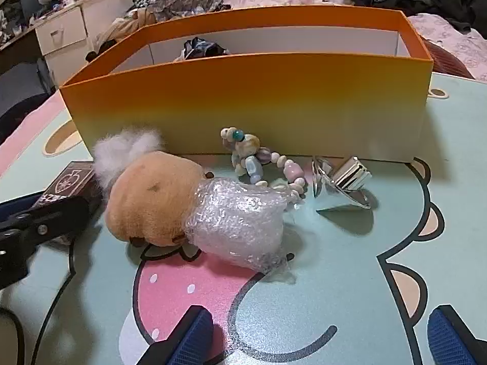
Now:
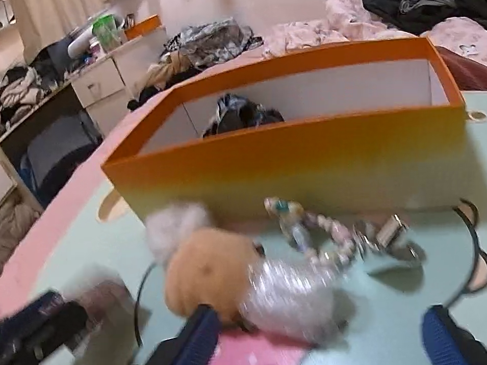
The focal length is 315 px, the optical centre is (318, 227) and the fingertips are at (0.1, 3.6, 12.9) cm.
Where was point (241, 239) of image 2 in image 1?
[193, 164]
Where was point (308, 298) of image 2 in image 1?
[259, 220]
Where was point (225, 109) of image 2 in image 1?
[191, 50]
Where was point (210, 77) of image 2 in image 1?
[183, 18]
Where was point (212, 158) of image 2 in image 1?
[175, 83]
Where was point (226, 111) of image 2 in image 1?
[192, 52]
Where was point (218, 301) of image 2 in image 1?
[161, 219]
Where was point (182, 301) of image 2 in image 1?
[124, 221]
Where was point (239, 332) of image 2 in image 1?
[179, 260]
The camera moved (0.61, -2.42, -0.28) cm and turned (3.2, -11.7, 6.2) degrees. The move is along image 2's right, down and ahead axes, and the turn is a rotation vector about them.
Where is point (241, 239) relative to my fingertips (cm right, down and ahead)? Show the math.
In image 1: (193, 164)
Lens distortion: too large to triangulate
Estimated depth ≈ 16.1 cm
Right of the camera = (x - centre x) · depth / focal length = (241 - 318) · 16.1 / 315 = -3.9 cm
Down from the camera = (y - centre y) · depth / focal length = (239 - 227) · 16.1 / 315 = 0.6 cm
From the fingertips = (right, down, depth) - fingertips = (-3.9, 0.6, 16.1) - (0.1, 3.6, 12.9) = (-4.0, -3.0, 3.2) cm
Between the fingers? no
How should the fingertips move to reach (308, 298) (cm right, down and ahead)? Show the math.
In image 1: (259, 220)
Lens distortion: small
Corrected for the turn = (259, 220) rotated by (-3.2, 11.7, -6.2) degrees = (324, 240)
Parallax in y = 240 - 298 = -58 px
Pixels from centre = 240 - 227 = 13 px
Depth = (focal length · move down - pixels from centre · move ahead) / parallax = (315 · (-2.42) - 13 · (-0.28)) / (-58) = (-762.3 - (-3.64)) / (-58) = -758.66 / (-58) = 13.1 cm
Right of the camera = (x - centre x) · depth / focal length = (308 - 318) · 13.1 / 315 = -0.4 cm
Down from the camera = (y - centre y) · depth / focal length = (298 - 227) · 13.1 / 315 = 3.0 cm
From the fingertips = (right, down, depth) - fingertips = (-0.4, 3.0, 13.1) - (0.1, 3.6, 12.9) = (-0.5, -0.6, 0.2) cm
Between the fingers? yes
